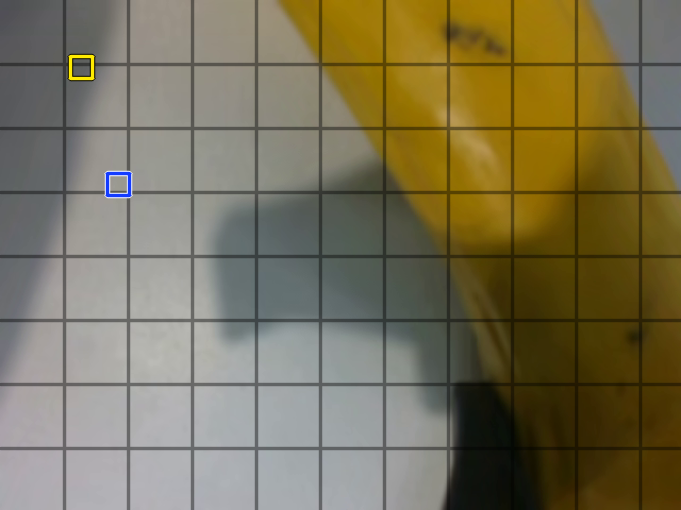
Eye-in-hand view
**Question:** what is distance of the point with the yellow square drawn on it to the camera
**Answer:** 0.105 m

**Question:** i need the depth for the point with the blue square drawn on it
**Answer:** 0.109 m

